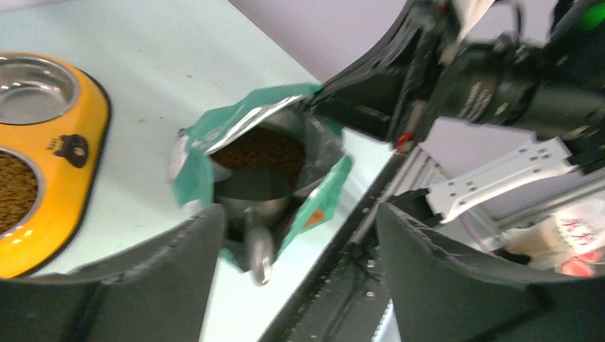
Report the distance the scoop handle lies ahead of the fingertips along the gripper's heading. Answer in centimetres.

Projected onto the approach axis, the distance from the fingertips to the scoop handle comes to 1.9 cm.

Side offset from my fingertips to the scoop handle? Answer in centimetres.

The lateral shift required before the jaws line up with the scoop handle is 3.0 cm left.

